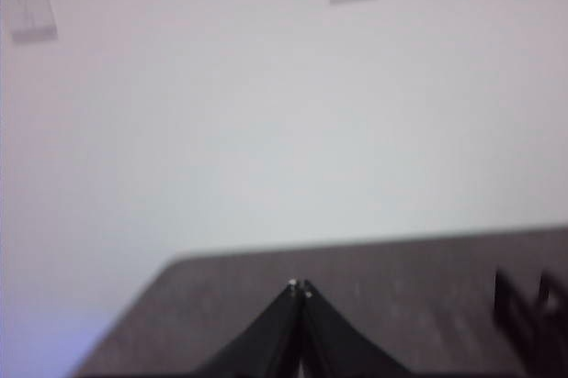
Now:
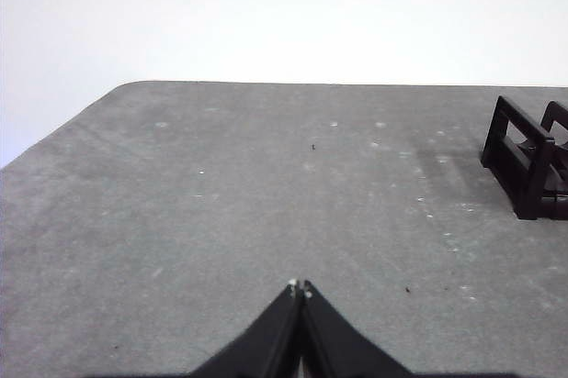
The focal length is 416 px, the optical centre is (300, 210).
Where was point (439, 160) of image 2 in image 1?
[455, 323]
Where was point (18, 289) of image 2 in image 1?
out of view
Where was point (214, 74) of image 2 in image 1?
[249, 243]
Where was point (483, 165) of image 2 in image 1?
[495, 327]
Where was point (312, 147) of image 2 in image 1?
hidden
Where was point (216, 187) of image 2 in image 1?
hidden
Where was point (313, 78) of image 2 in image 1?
[335, 238]
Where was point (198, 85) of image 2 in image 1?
[235, 254]
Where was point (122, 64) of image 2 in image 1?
[171, 242]
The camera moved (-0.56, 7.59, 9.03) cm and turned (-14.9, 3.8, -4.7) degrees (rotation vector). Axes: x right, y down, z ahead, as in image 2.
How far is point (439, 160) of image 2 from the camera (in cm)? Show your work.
Same point in image 1: (455, 323)
Lens distortion: small
Without the rotation = (455, 323) rotated by (14.9, -3.8, 4.7) degrees = (414, 221)
Disparity in y = 221 - 160 = 61 px
Pixels from centre = 221 - 210 = 11 px
Depth = (focal length · move down - pixels from centre · move ahead) / disparity = (416 · 7.59 - 11 · 9.03) / 61 = (3157.44 - 99.33) / 61 = 3058.11 / 61 = 50.1 cm
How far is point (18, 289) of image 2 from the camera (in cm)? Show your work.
Same point in image 1: out of view, so can't triangulate
Depth ≈ 30.2 cm
